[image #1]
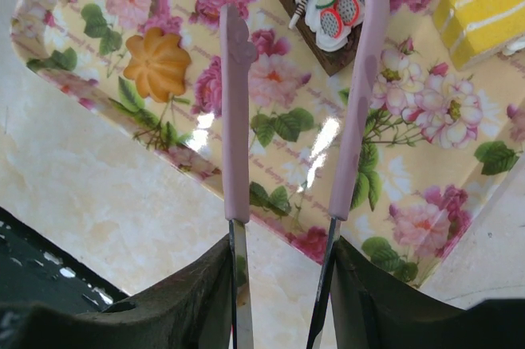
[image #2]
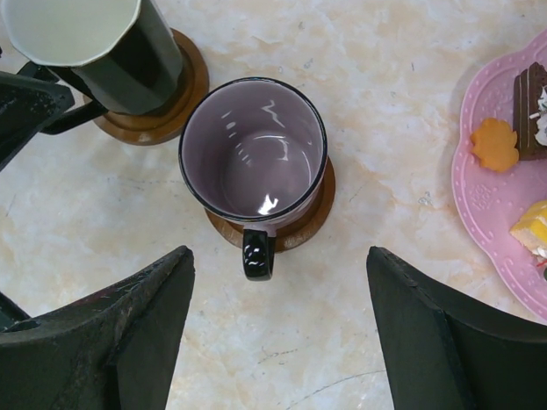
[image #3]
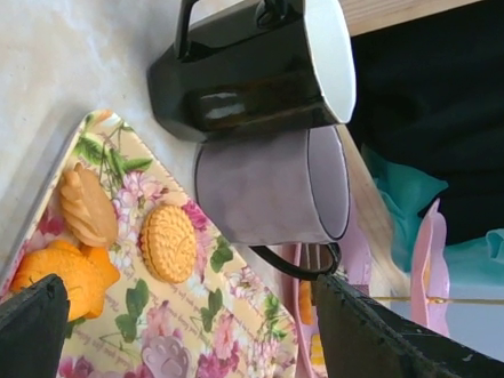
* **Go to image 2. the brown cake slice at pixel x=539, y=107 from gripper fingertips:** 9.7 inches
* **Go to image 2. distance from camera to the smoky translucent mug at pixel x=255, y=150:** 11.2 inches
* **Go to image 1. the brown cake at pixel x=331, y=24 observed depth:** 5.9 inches
